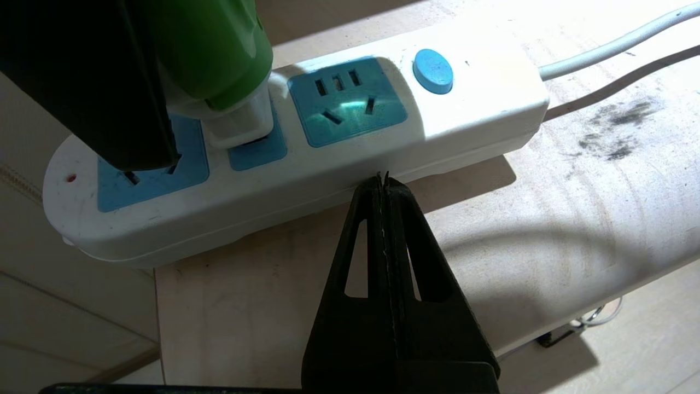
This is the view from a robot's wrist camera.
The power strip seen at column 365, row 125 — depth? (Unit: centimetres) Round it. Leave out the unit. 14
The round blue button seen at column 431, row 67 — depth? (Unit: centimetres) Round it. Leave out the unit. 15
Am I right that the round blue button seen at column 431, row 67 is wider than 0.9cm? Return a boolean. true
